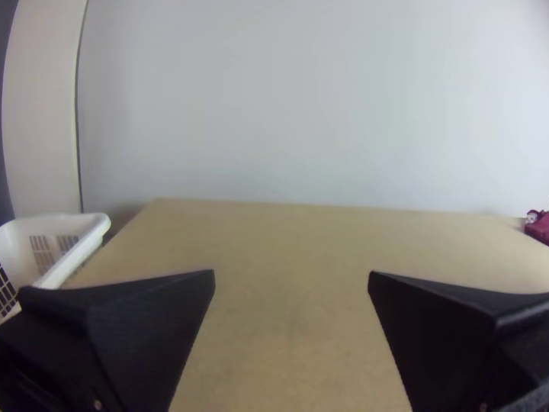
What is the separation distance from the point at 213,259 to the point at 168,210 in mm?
180

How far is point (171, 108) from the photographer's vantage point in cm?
59.5

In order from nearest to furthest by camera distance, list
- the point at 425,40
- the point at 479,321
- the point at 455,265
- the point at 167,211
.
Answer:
the point at 479,321 < the point at 455,265 < the point at 167,211 < the point at 425,40

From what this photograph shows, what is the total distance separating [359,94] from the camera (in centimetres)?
58.2

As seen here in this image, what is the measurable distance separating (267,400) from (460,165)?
2.618ft

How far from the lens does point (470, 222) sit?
1.541ft

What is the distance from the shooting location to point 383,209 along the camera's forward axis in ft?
1.668

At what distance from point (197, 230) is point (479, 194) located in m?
0.854

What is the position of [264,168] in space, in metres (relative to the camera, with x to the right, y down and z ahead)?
(-0.024, -0.093, 0.657)

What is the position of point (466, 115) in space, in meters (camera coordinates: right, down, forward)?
(0.555, -0.270, 0.586)

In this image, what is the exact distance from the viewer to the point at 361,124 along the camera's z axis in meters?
0.611

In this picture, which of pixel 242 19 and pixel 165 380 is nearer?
pixel 165 380

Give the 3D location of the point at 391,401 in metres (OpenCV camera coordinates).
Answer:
(0.087, 0.150, 0.145)

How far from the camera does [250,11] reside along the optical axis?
0.503m

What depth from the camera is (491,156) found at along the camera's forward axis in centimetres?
63.0

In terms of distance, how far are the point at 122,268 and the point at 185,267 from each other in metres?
0.085

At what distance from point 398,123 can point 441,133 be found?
148 millimetres

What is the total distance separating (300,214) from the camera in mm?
467

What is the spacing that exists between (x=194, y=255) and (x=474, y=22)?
943 millimetres

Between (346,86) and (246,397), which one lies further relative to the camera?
(346,86)

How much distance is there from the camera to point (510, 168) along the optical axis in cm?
64.2

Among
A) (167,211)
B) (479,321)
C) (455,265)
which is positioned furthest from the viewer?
(167,211)

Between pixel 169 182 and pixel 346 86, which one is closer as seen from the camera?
pixel 346 86
